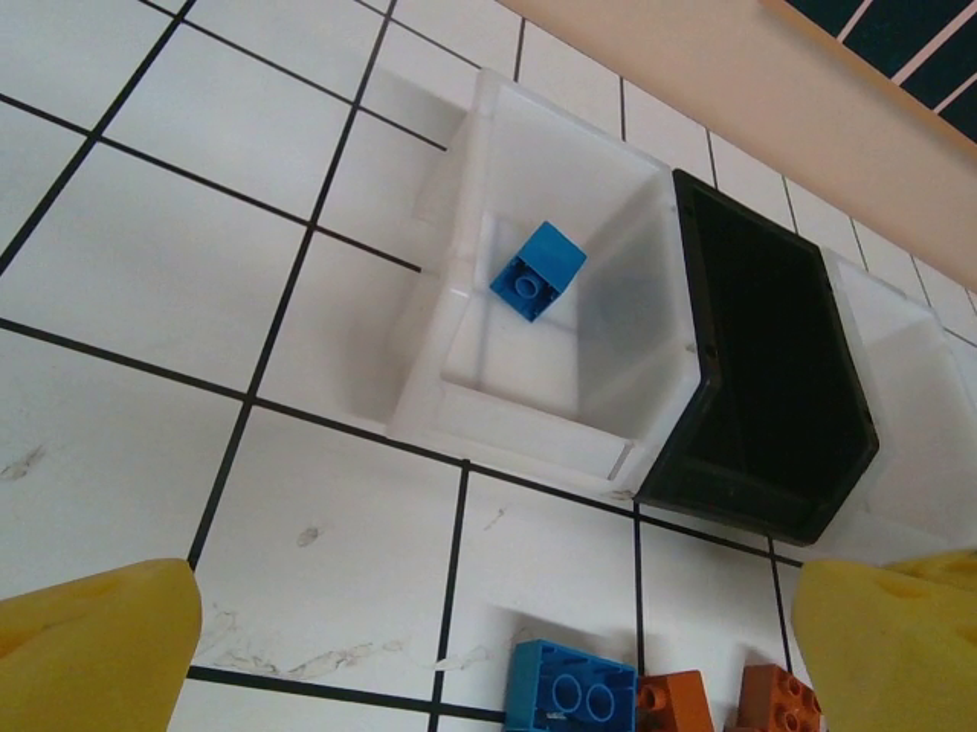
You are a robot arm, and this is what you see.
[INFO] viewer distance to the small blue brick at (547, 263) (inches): 12.6
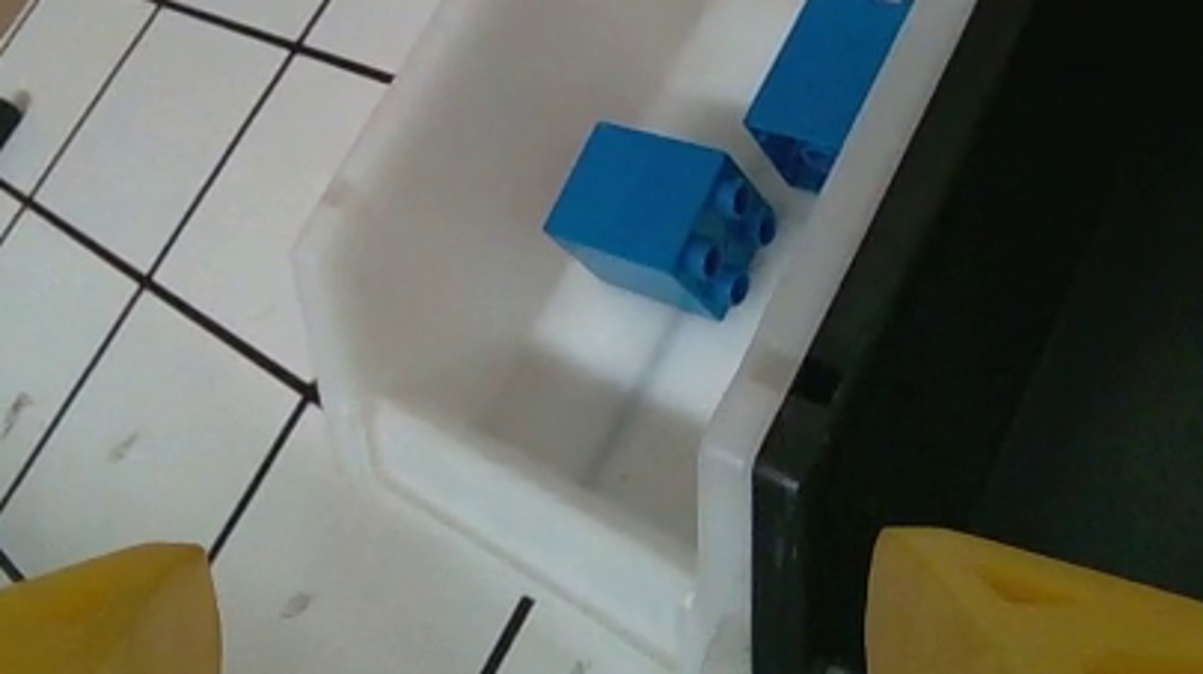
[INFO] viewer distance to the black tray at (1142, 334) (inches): 9.1
